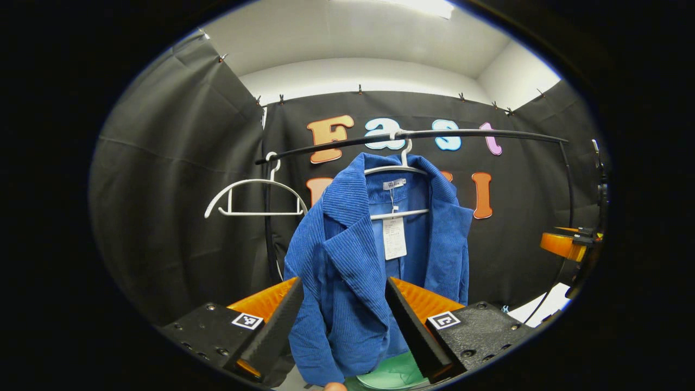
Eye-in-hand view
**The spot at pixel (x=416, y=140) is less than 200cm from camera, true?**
yes

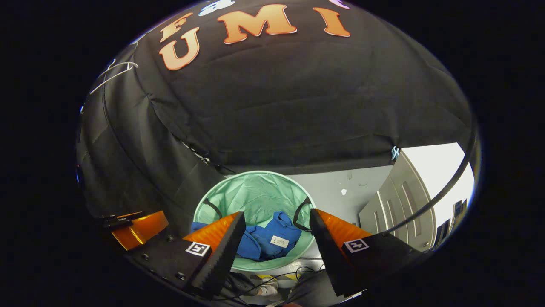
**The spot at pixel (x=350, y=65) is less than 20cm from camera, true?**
no

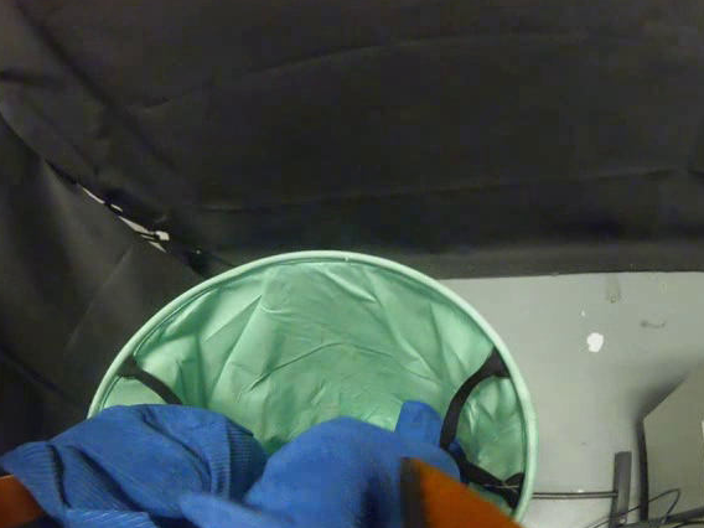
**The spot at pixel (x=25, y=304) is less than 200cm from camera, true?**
yes

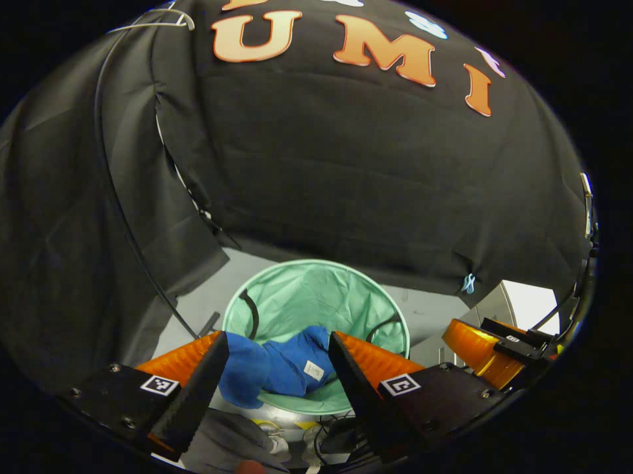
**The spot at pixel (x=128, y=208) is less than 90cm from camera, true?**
yes

